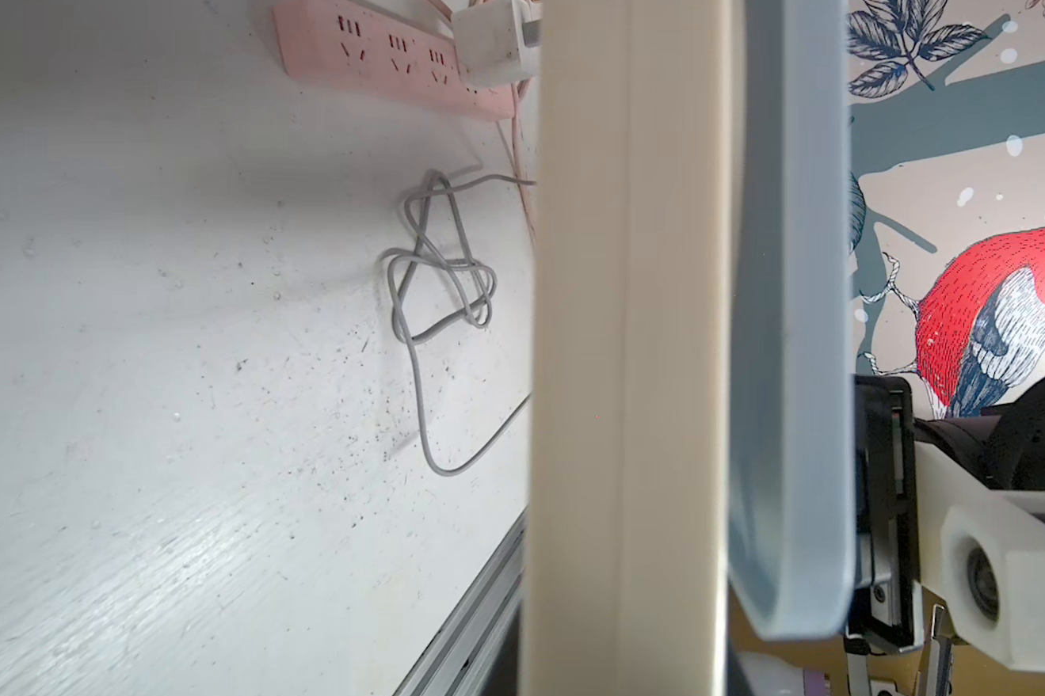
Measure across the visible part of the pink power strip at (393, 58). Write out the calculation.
True size ≈ 5.2 cm
Endpoints: (385, 96), (401, 22)
Size in pixels = √((401 - 385)² + (96 - 22)²) = 76 px
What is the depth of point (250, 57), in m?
0.289
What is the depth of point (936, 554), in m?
0.191
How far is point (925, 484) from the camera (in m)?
0.207
